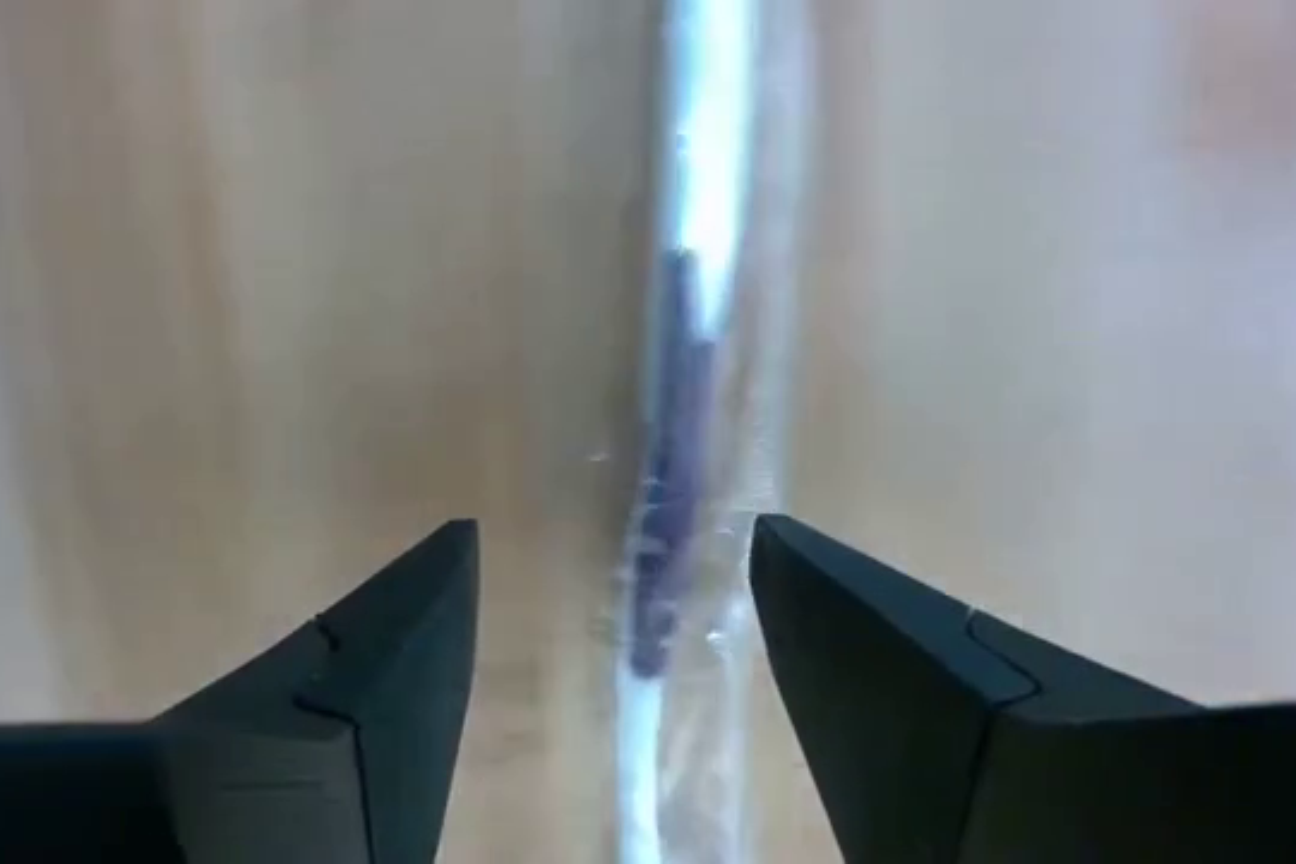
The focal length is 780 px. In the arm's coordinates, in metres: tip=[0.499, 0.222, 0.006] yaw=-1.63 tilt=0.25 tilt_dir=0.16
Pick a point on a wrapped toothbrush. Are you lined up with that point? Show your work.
Wrapped toothbrush: at (670, 457)
Going straight down, the gripper lands at: (632, 553)
Error right in the picture ≈ 0.005 m
Error up in the picture ≈ 0.013 m
Picture right, in the arm's axes = (cos(yaw), sin(yaw)) = (cos(-1.63), sin(-1.63)) = (-0.059, -0.998)
Picture up, in the arm's axes = (-sin(yaw), cos(yaw)) = (0.998, -0.059)
Move = error right · picture right + error up · picture up = 0.005 · (-0.059, -0.998) + 0.013 · (0.998, -0.059) = (0.013, -0.006) m
Target = tip + move = (0.499, 0.222) + (0.013, -0.006) = (0.512, 0.216) m
Length of the move = √(0.013² + (-0.006)²) = 0.014 m
Lined up (within 0.02 m)? 0.014 < 0.02, so yes
